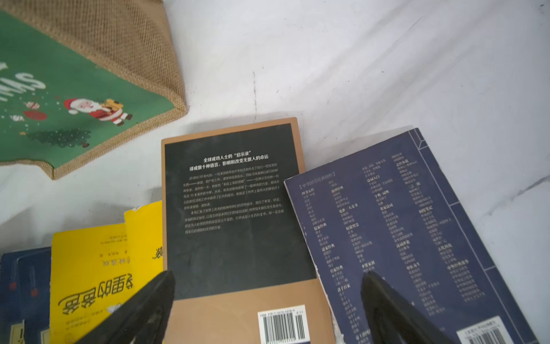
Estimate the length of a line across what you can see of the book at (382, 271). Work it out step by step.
Physical size ≈ 12.9 cm
Edge pixels: (326, 294), (477, 234)
Size in the image = √((477 − 326)² + (294 − 234)²) = 162 px
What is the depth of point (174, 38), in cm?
27.5
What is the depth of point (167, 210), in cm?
18.8
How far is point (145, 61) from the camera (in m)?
0.208
